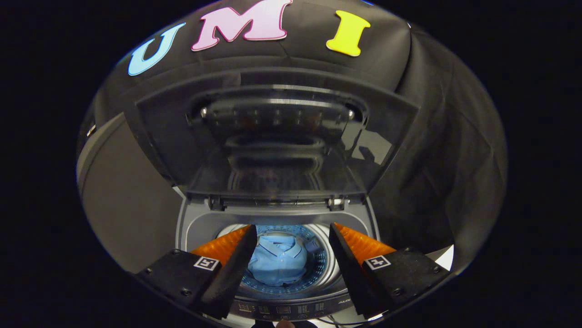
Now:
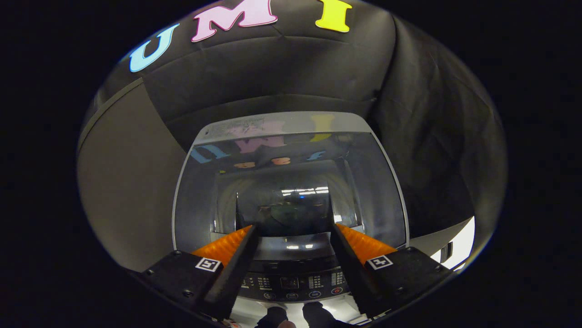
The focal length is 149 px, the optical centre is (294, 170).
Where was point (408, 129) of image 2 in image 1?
[402, 164]
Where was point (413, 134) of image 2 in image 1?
[405, 169]
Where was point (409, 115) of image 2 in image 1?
[405, 151]
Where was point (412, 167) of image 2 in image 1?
[400, 201]
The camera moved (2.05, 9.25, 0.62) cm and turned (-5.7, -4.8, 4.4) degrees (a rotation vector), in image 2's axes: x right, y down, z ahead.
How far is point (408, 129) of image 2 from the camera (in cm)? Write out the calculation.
Same point in image 1: (402, 164)
Lens distortion: too large to triangulate
Depth by eye ≈ 53.0 cm
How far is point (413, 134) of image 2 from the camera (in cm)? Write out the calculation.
Same point in image 1: (405, 169)
Lens distortion: too large to triangulate
Depth by eye ≈ 51.8 cm
